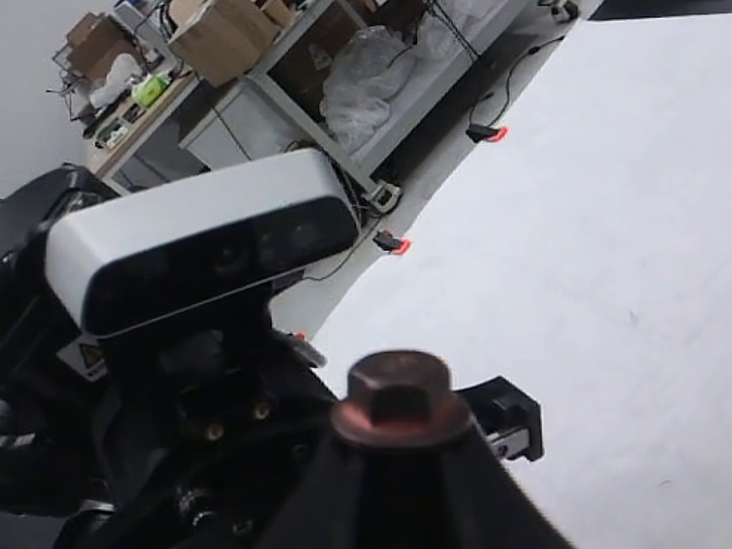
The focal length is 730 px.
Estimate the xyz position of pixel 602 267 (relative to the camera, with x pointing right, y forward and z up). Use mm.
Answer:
(167, 508, 5)

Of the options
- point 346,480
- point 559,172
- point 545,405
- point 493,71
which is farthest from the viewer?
point 493,71

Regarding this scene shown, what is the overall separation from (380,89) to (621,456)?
6.389 ft

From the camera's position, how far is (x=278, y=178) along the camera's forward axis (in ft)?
0.618

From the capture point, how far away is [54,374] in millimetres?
237

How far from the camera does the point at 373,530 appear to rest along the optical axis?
101mm

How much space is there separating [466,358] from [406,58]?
180.8 centimetres

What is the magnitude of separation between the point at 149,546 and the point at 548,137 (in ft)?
1.776

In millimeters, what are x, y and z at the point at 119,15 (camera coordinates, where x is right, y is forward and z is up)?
(-963, 2878, 1015)

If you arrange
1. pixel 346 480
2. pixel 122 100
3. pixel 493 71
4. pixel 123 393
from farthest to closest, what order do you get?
pixel 122 100 → pixel 493 71 → pixel 123 393 → pixel 346 480

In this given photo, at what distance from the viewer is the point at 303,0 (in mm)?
2032

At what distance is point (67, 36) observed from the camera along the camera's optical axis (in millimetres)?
3005

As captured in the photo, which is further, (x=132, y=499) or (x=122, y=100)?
(x=122, y=100)

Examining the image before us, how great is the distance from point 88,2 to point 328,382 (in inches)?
111.87

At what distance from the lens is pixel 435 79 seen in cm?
214.8

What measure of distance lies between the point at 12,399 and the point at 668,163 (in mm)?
456

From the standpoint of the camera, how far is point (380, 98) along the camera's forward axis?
2.230 meters

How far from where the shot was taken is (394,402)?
0.329ft

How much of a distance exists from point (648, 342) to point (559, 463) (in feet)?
0.303

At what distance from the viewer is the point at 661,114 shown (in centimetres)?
56.7

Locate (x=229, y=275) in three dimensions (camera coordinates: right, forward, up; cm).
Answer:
(-3.5, 18.6, 0.0)

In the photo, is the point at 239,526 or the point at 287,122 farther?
the point at 287,122

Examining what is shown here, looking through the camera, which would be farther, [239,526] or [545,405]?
[545,405]
